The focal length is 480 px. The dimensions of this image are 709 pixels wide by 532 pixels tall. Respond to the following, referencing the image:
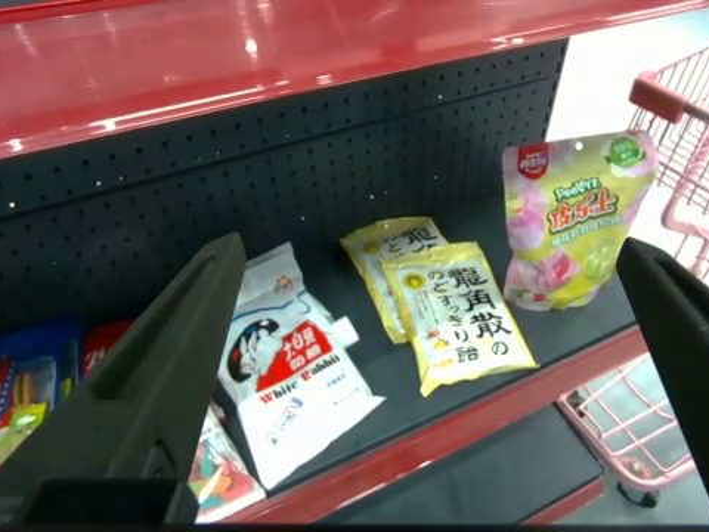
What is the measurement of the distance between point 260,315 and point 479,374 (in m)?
0.242

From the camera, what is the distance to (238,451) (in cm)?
47.0

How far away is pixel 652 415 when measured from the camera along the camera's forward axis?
0.953 m

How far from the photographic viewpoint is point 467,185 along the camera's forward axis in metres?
0.700

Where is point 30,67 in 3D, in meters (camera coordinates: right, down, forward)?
(-0.098, -0.061, 0.159)

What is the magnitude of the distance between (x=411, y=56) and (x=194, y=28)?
8.0 cm

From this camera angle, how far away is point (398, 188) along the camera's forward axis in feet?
2.160

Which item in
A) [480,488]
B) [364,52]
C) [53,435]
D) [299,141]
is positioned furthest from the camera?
[480,488]

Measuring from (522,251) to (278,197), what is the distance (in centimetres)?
29.4

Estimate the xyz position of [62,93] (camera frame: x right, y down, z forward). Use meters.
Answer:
(-0.092, -0.054, 0.164)

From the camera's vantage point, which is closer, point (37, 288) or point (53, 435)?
point (53, 435)

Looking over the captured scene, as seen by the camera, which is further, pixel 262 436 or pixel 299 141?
pixel 299 141

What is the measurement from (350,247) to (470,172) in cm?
20.8

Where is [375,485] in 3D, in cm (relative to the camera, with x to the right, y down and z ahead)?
(2.3, 22.1, 48.3)

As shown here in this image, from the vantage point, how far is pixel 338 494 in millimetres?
470

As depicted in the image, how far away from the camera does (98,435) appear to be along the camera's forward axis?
0.247ft

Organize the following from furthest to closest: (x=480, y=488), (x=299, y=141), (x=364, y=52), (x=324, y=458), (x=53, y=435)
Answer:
(x=480, y=488)
(x=299, y=141)
(x=324, y=458)
(x=364, y=52)
(x=53, y=435)

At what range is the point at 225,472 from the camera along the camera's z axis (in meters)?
0.451

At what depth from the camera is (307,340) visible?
0.510m

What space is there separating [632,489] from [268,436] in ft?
2.460

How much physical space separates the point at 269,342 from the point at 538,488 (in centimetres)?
58.3

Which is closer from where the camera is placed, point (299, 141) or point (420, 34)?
point (420, 34)

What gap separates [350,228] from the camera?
66.7 cm
